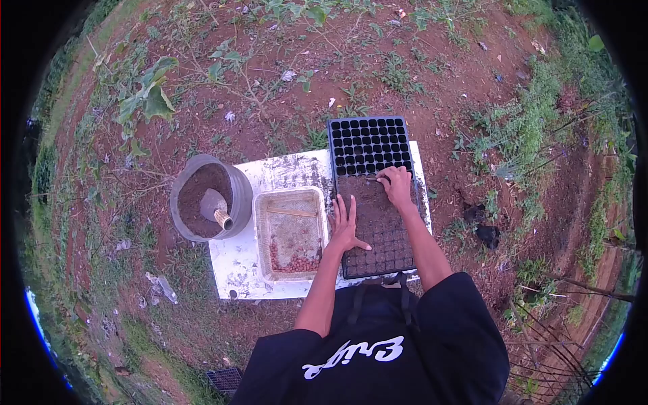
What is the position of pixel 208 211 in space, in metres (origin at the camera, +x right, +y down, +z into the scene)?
(-0.378, 0.024, 0.553)

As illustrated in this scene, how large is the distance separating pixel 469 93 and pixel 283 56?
71.33 inches

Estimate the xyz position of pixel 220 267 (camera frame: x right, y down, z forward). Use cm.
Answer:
(-42.6, 24.2, 68.4)

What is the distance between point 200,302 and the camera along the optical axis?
1.434 meters

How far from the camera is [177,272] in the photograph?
1.437 m

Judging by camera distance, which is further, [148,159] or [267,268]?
[148,159]

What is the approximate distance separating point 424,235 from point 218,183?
607 millimetres

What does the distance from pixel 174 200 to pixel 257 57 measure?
5.458ft

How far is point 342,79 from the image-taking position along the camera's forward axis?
1.360 m

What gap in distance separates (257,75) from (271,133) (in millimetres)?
717

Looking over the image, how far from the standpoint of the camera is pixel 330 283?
1.493 ft

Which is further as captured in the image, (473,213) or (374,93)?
(374,93)

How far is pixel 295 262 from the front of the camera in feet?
2.196

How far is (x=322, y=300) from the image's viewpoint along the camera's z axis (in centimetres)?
41.2

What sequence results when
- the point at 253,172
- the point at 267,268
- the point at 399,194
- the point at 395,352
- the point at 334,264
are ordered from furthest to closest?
the point at 253,172, the point at 267,268, the point at 399,194, the point at 334,264, the point at 395,352

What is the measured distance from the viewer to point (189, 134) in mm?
1487

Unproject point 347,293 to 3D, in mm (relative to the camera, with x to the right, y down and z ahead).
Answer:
(46, 264, 575)

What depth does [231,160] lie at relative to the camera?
1.350m

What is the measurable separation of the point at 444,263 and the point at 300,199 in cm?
48.3

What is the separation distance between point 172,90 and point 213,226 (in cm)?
209.1

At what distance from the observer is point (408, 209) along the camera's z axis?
532 millimetres

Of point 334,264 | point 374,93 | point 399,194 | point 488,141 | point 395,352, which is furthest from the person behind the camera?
point 374,93

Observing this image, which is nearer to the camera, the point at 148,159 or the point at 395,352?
the point at 395,352
